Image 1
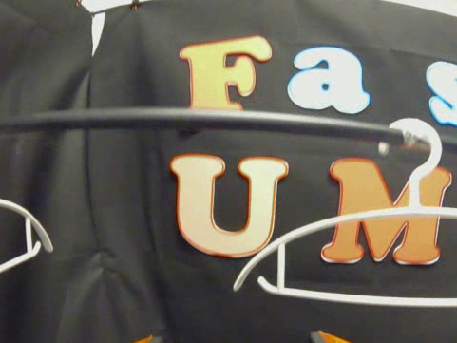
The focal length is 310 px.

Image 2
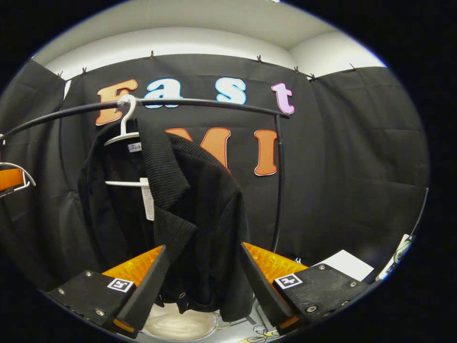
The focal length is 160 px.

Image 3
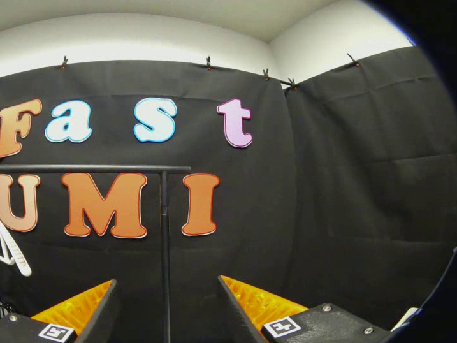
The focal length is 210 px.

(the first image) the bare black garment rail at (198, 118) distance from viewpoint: 22.2 centimeters
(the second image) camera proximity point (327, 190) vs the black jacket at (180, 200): The black jacket at (180, 200)
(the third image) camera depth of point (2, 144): 54.6 centimeters
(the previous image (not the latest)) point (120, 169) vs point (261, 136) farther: Point (261, 136)
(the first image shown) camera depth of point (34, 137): 70.9 centimeters
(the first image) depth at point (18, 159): 65.0 centimeters
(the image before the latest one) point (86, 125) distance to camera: 63.4 centimeters
